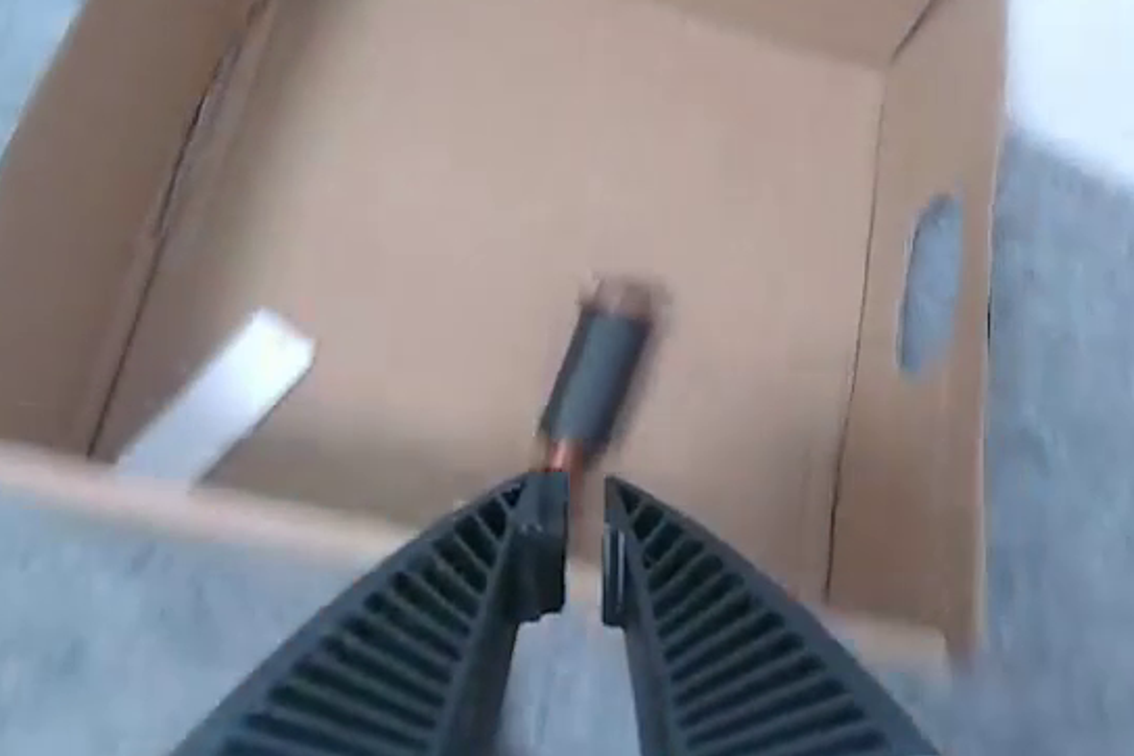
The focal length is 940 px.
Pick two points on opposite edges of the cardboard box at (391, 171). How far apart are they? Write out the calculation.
Actual size ≈ 19.8 cm
Endpoints: (24, 115), (986, 263)
Size in pixels = √((986 - 24)² + (263 - 115)²) = 973 px
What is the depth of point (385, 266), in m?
0.243
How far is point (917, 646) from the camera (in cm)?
17.0
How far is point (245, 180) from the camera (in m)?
0.243
